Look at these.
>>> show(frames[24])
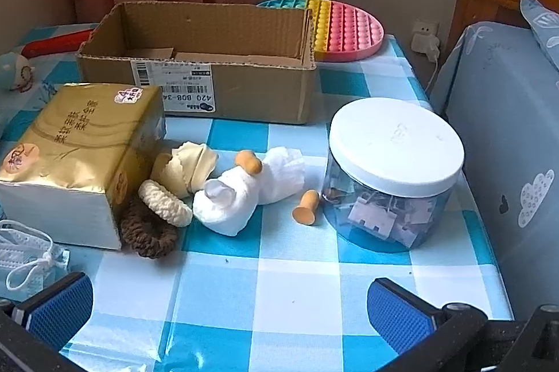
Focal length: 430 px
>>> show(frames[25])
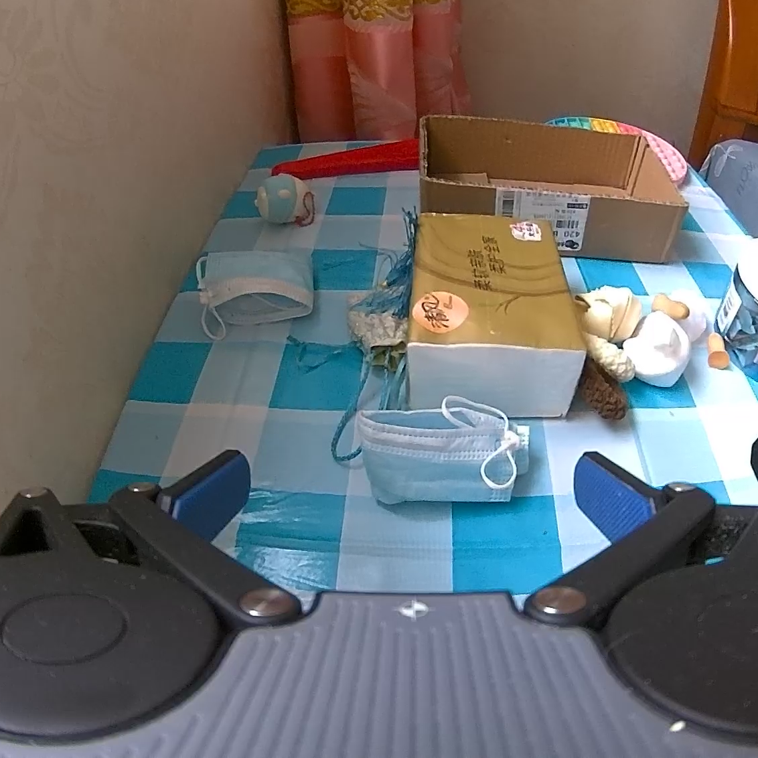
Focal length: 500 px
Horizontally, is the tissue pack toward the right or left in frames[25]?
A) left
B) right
B) right
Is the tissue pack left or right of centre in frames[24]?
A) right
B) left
B) left
